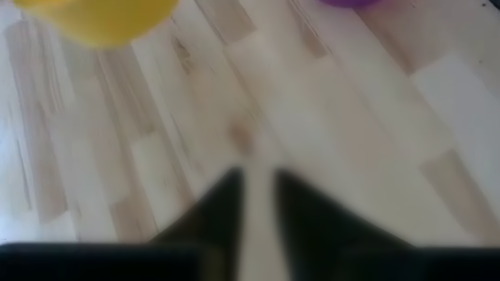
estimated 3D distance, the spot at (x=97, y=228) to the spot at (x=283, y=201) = 27 cm
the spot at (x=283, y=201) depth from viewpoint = 9 cm
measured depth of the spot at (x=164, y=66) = 33 cm
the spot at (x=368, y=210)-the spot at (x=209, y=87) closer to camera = The spot at (x=368, y=210)
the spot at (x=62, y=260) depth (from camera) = 3 cm
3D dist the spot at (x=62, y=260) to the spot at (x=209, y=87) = 29 cm
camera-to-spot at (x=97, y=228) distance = 30 cm
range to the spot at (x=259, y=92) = 30 cm
